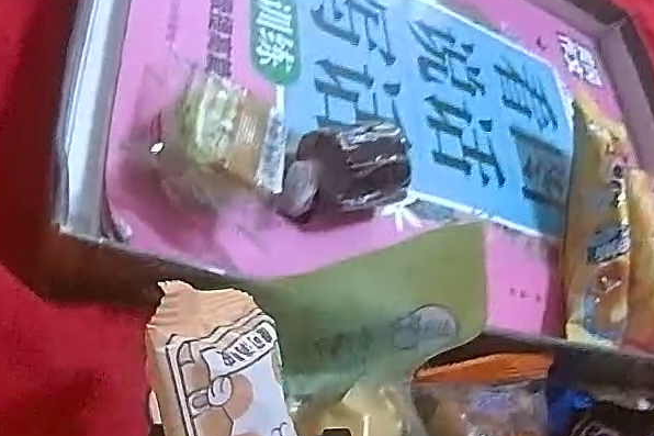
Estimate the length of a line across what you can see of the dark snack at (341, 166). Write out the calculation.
Actual size: about 2.7 cm
Edge pixels: (335, 128), (350, 217)
Size in the image = sqrt((350 - 335)^2 + (217 - 128)^2) = 90 px
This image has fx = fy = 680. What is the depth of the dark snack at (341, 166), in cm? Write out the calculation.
Depth = focal length * actual size / size in the image = 680 * 2.7 / 90 = 20.4 cm
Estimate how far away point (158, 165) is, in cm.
17.3
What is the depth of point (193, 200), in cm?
18.4
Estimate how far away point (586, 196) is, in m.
0.25
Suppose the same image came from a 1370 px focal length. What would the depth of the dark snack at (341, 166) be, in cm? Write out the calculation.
Depth = focal length * actual size / size in the image = 1370 * 2.7 / 90 = 41.1 cm
